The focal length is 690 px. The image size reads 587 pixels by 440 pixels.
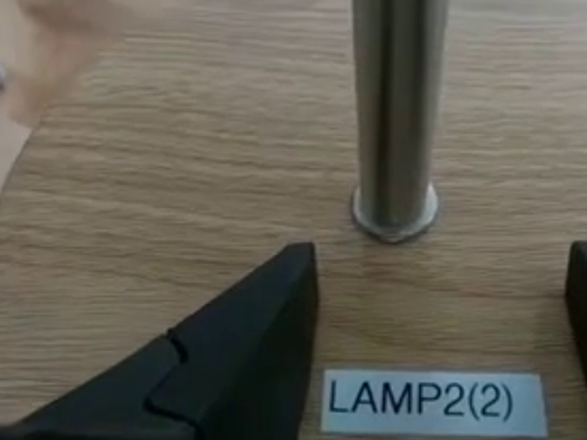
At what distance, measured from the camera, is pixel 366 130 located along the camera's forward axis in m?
0.094

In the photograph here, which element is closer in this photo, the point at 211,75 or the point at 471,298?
the point at 471,298

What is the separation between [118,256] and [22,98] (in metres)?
0.070

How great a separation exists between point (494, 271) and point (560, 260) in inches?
0.43

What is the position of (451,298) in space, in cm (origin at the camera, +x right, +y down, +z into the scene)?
(2.4, 1.2, 10.5)

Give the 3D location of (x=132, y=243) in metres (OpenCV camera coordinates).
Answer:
(-0.025, 0.003, 0.116)

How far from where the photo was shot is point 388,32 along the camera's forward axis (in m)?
0.078

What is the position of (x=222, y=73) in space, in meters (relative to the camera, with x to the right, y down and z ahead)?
(-0.013, -0.028, 0.131)

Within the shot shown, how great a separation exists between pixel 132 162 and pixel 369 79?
53 millimetres

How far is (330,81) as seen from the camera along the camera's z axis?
0.420ft

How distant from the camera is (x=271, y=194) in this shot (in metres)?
0.117

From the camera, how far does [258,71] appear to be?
13.1 cm

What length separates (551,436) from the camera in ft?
0.310

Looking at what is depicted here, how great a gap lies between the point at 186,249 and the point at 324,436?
37 mm

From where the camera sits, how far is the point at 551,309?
0.102 meters

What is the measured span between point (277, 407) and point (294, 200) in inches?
1.59

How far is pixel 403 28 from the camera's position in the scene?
0.252 ft

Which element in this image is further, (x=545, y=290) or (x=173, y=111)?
(x=173, y=111)

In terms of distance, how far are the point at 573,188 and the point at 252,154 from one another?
5.5 centimetres

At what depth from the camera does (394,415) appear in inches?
3.86

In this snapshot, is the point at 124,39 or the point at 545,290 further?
the point at 124,39
